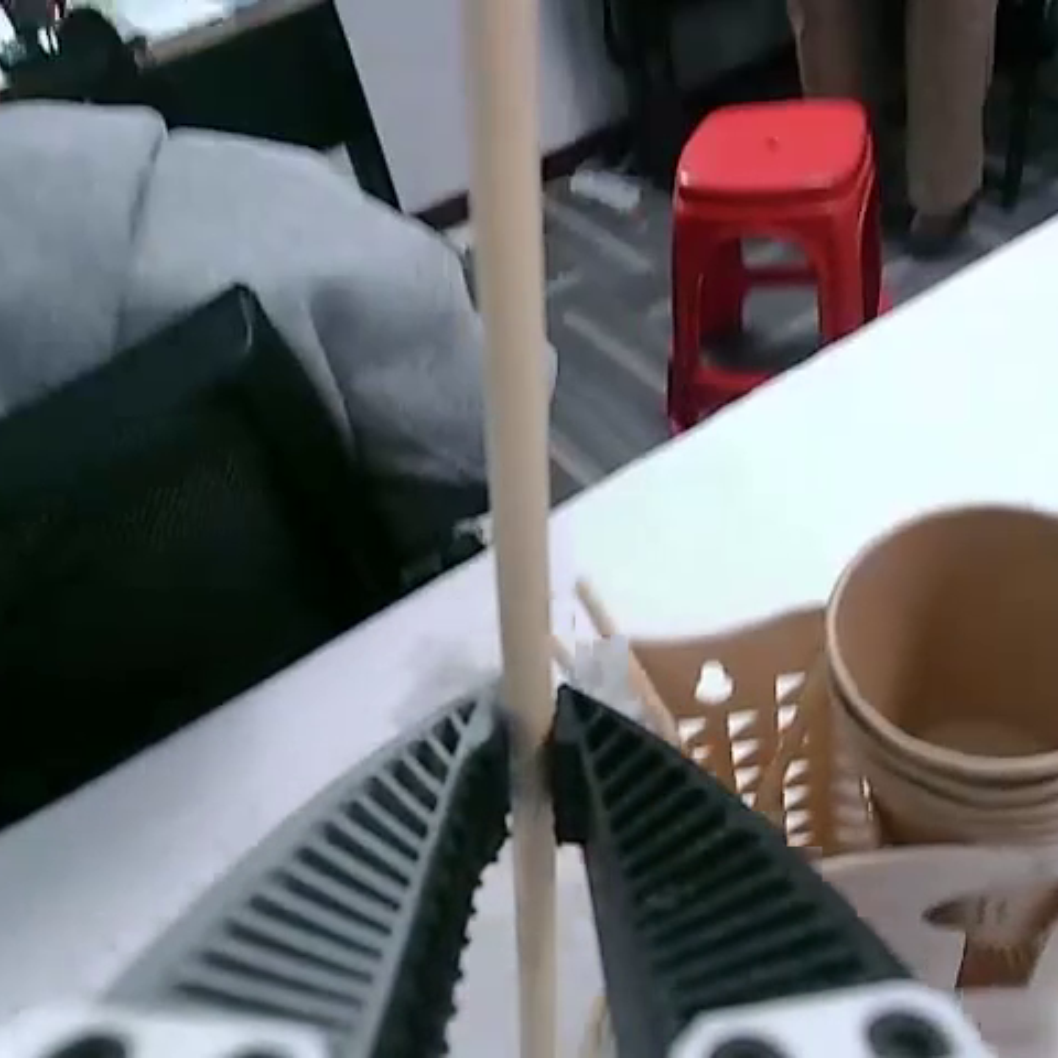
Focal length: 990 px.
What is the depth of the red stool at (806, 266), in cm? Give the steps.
True span ≈ 29.5 cm
Opposite edges: (673, 266), (880, 266)
Apparent span = 880 - 673 = 207 px
Distance = focal length × true span / apparent span = 990 × 29.5 / 207 = 141.1 cm
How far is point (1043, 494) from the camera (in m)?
0.498
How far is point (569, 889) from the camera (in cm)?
41.4
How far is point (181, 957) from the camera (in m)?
0.084
